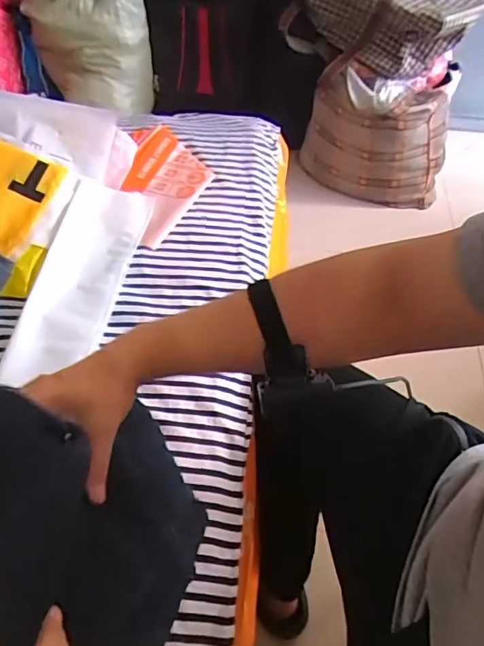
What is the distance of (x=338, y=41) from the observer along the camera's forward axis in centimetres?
151.0

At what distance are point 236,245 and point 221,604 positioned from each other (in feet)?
1.72

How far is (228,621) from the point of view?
546 mm

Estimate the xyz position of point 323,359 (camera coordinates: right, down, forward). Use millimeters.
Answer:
(71, 31, 437)

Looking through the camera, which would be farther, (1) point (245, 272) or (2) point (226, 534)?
(1) point (245, 272)

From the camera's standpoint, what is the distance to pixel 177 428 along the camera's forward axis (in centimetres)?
64.6

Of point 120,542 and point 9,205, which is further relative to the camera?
point 9,205

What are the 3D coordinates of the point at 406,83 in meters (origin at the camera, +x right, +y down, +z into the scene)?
(0.473, -0.689, 1.460)

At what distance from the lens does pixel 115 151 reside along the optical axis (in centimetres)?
92.3

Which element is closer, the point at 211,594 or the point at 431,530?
the point at 431,530

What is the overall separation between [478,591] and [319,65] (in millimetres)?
1920

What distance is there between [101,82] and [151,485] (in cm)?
147.0

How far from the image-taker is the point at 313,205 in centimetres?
159.0

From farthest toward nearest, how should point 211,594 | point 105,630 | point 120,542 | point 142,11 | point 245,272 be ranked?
1. point 142,11
2. point 245,272
3. point 211,594
4. point 120,542
5. point 105,630

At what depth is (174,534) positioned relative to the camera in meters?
0.47

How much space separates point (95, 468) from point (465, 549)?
0.28 metres

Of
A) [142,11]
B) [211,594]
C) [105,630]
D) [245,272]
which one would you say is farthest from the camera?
[142,11]

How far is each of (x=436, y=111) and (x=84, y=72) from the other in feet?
3.48

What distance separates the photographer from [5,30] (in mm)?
1524

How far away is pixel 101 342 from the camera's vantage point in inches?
28.73

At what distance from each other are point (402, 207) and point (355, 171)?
191 mm

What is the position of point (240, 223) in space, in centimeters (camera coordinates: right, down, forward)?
(-0.3, -17.1, 87.0)

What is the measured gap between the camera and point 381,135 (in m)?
1.44
